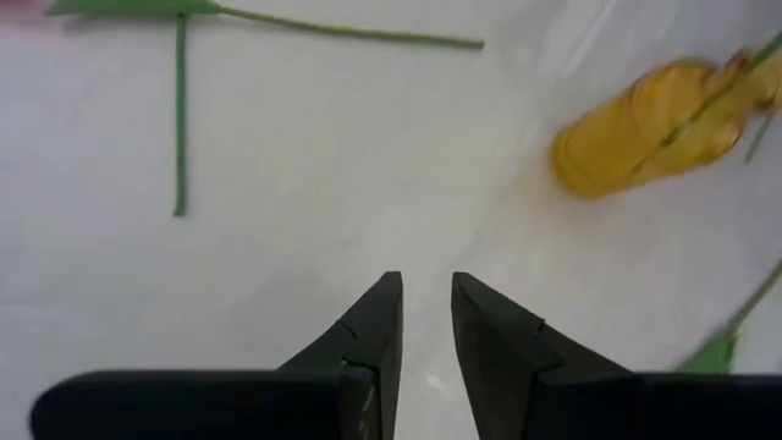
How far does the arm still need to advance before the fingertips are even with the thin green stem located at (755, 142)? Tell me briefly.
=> Estimated 26.2 cm.
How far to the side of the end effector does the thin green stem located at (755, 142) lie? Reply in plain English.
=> For the thin green stem located at (755, 142): 31.5 cm to the right.
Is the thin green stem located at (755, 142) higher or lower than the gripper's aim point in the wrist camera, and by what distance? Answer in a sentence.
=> The thin green stem located at (755, 142) is 0.4 cm up.
